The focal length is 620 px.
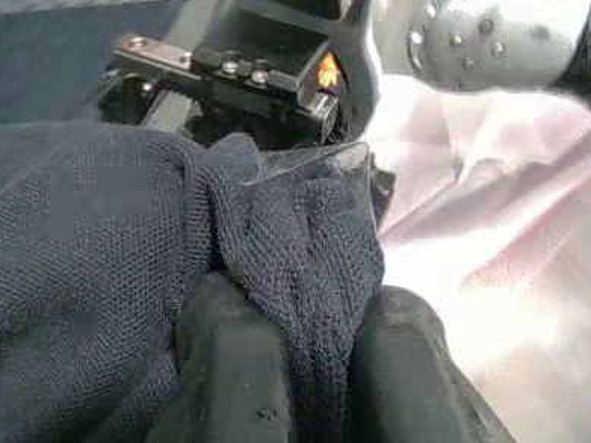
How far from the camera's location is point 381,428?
6.2 centimetres

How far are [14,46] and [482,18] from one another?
7.99 inches

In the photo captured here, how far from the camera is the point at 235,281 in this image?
8.6 cm

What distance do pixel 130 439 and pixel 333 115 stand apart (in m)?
0.11

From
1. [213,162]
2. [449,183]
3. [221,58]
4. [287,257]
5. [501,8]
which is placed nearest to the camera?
[287,257]

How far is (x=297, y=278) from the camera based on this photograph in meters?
0.08

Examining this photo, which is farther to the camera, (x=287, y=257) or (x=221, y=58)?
(x=221, y=58)

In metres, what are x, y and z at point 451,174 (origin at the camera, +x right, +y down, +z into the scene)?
(0.110, -0.033, 0.448)

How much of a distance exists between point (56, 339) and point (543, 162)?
0.40m

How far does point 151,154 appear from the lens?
111mm

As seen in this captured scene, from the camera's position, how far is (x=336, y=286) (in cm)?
7.8

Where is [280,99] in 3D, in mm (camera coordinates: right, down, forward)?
(-4, -33, 165)

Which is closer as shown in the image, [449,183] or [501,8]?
[501,8]

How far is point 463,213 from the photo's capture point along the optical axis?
46.0 cm

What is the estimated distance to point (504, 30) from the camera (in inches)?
9.17

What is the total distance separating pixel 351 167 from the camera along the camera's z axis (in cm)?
10.8

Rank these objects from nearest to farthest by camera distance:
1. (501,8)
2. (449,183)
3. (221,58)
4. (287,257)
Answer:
(287,257), (221,58), (501,8), (449,183)

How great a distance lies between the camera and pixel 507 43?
23.6cm

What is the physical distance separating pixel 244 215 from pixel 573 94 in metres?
0.21

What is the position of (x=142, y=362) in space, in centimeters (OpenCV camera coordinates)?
(-2.4, 2.3, 9.7)

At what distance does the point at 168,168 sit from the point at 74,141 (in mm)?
21

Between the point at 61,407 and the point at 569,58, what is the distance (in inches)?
8.70
